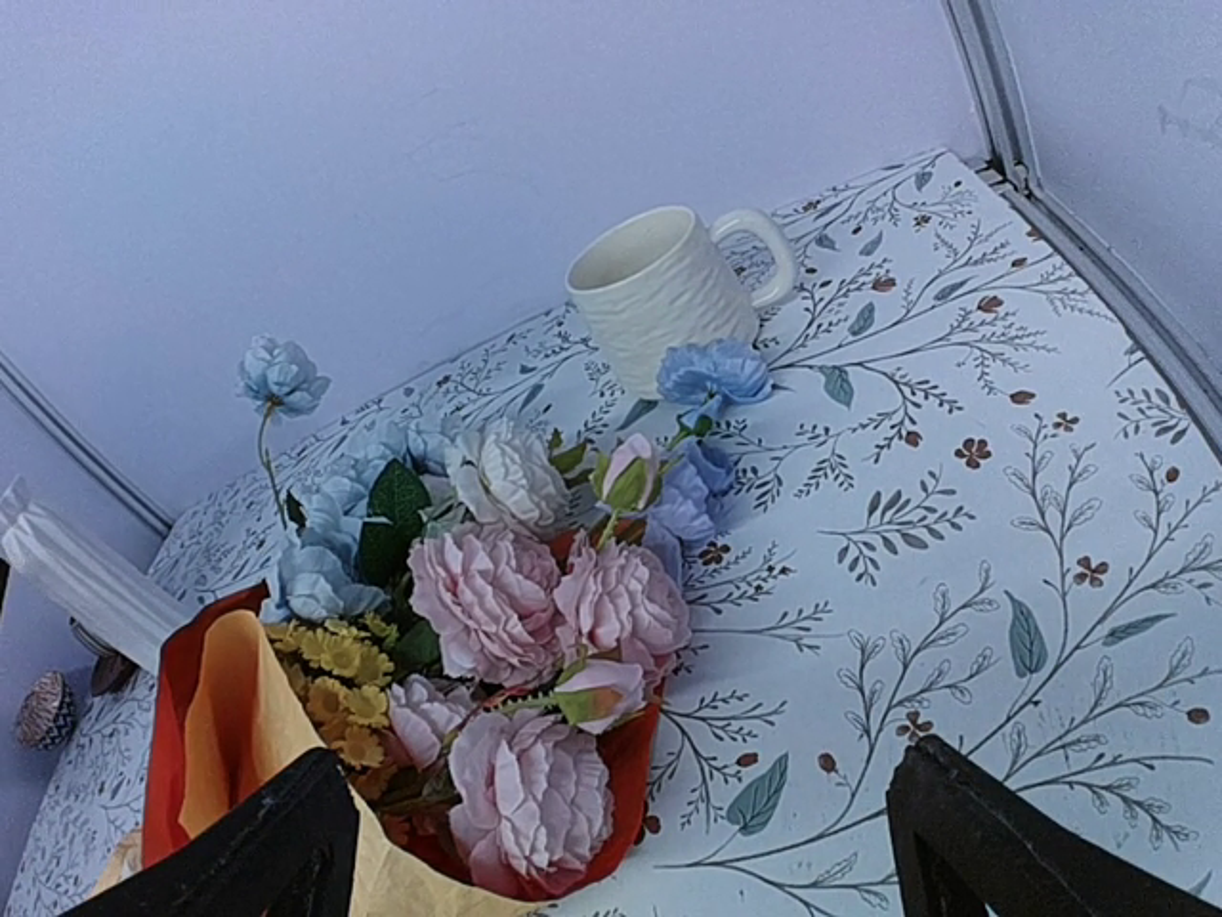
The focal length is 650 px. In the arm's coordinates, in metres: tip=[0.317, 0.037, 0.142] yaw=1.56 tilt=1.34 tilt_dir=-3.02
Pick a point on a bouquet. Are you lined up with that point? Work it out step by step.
Bouquet: at (468, 631)
Going straight down, the gripper lands at: (828, 895)
Gap right in the image ~ -0.105 m
Gap up in the image ~ 0.106 m
Image right, in the arm's axes = (cos(yaw), sin(yaw)) = (cos(1.56), sin(1.56)) = (0.011, 1.000)
Image up, in the arm's axes = (-sin(yaw), cos(yaw)) = (-1.000, 0.011)
Move = gap right * image right + gap up * image up = -0.105 * (0.011, 1.000) + 0.106 * (-1.000, 0.011) = (-0.107, -0.104) m
Goal = tip + move = (0.317, 0.037) + (-0.107, -0.104) = (0.210, -0.067) m
Length of the move = sqrt((-0.107)**2 + (-0.104)**2) = 0.149 m
Lined up (within 0.02 m)? 0.149 >= 0.02, so no
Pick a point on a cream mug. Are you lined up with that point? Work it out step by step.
Cream mug: at (655, 287)
Going straight down, the gripper lands at: (828, 895)
Gap right in the image ~ -0.006 m
Gap up in the image ~ 0.283 m
Image right, in the arm's axes = (cos(yaw), sin(yaw)) = (cos(1.56), sin(1.56)) = (0.011, 1.000)
Image up, in the arm's axes = (-sin(yaw), cos(yaw)) = (-1.000, 0.011)
Move = gap right * image right + gap up * image up = -0.006 * (0.011, 1.000) + 0.283 * (-1.000, 0.011) = (-0.283, -0.003) m
Goal = tip + move = (0.317, 0.037) + (-0.283, -0.003) = (0.034, 0.034) m
Length of the move = sqrt((-0.283)**2 + (-0.003)**2) = 0.283 m
Lined up (within 0.02 m)? 0.283 >= 0.02, so no
